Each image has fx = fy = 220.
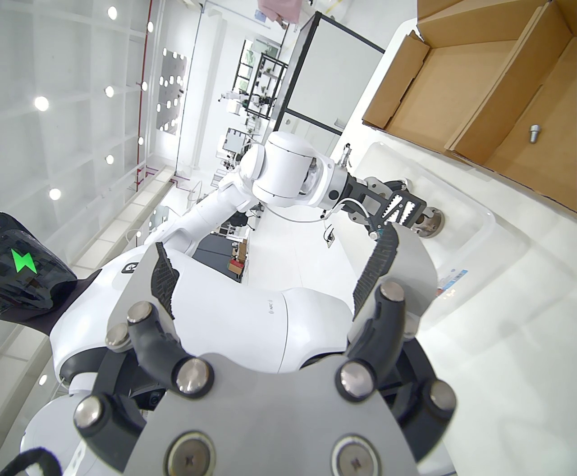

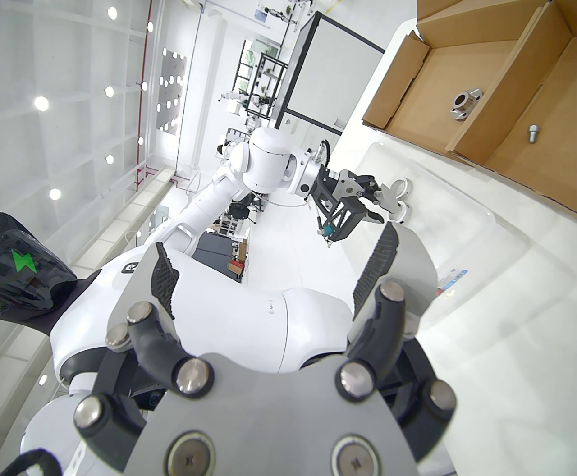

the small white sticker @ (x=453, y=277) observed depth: 0.31 metres
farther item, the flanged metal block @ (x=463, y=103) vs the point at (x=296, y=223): the point at (x=296, y=223)
